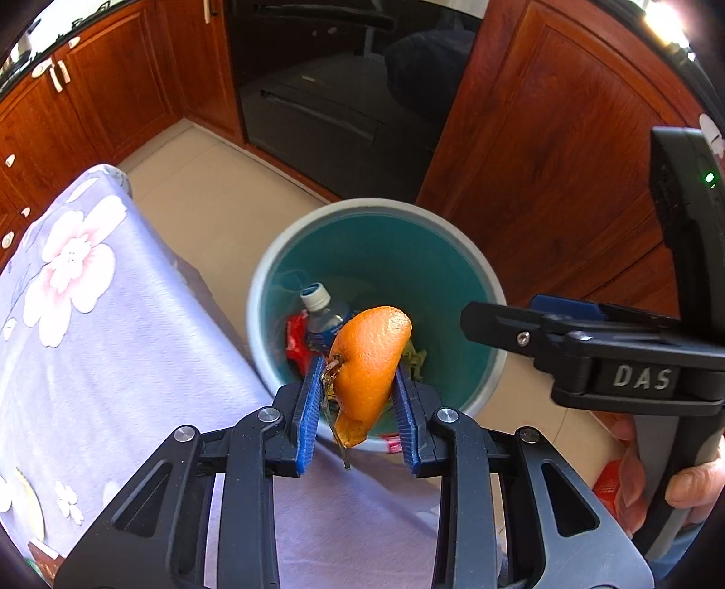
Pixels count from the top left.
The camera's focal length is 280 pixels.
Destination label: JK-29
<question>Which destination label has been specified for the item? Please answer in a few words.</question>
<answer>The label is JK-29.</answer>
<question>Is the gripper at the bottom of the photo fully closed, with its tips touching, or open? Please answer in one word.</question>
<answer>Open</answer>
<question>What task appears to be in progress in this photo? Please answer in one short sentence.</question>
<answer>A piece of orange peel is apparently being discarded into a bin.</answer>
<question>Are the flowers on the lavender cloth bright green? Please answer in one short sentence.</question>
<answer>No, the flowers on the cloth are white and pink.</answer>
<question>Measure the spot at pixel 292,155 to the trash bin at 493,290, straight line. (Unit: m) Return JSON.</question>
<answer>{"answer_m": 0.652}</answer>
